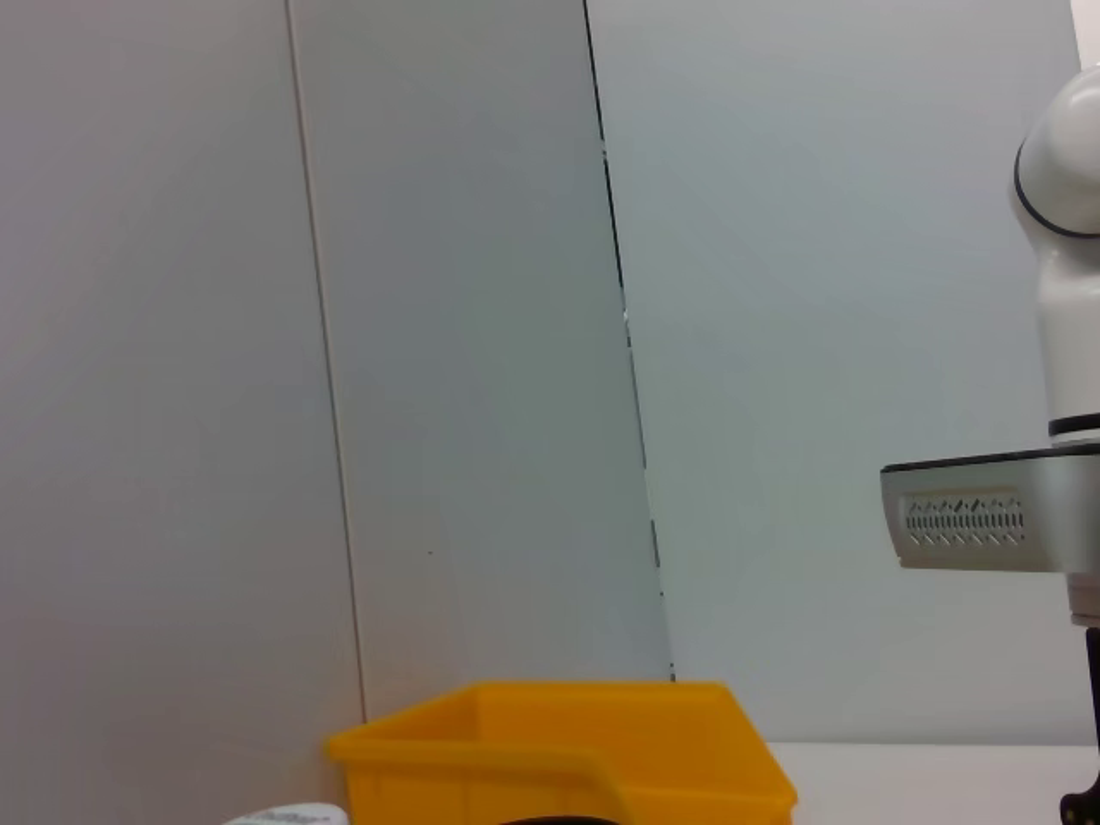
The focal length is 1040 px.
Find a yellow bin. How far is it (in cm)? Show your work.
Pixel: (631, 751)
Opposite edges: (330, 753), (769, 753)
Apparent size = 769 − 330 = 439 px
Actual size ≈ 24.8 cm
Distance from the camera = focal length × actual size ÷ apparent size = 1040 × 24.8 ÷ 439 = 58.8 cm
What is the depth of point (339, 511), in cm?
64.6
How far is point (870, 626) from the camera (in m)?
0.919
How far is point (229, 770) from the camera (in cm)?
54.9
